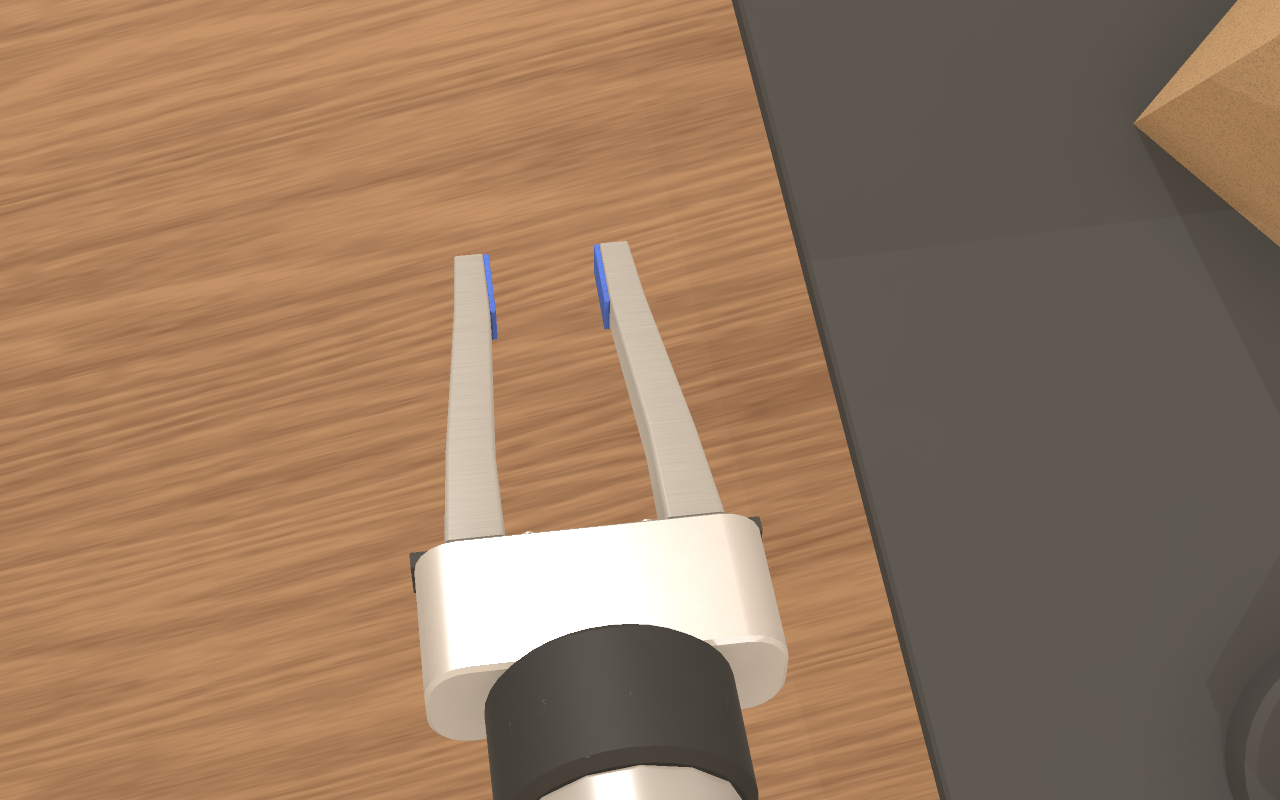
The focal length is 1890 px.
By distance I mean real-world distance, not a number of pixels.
Going straight from the point at (420, 693) to the point at (333, 284) covers 332 mm.
From where the picture was taken, the point at (442, 555) is about 530 mm away.
From the lens, the point at (333, 284) is about 1501 mm away.
In this image, the depth of the point at (979, 724) is roughly 814 mm.
From where the picture was taken, the point at (1174, 116) is about 770 mm away.
The vector from the point at (631, 699) to the point at (979, 724) has a length of 372 mm.
The Euclidean distance from the point at (442, 555) to the point at (1174, 116) measures 397 mm.
From the lens, the point at (631, 699) is about 479 mm away.
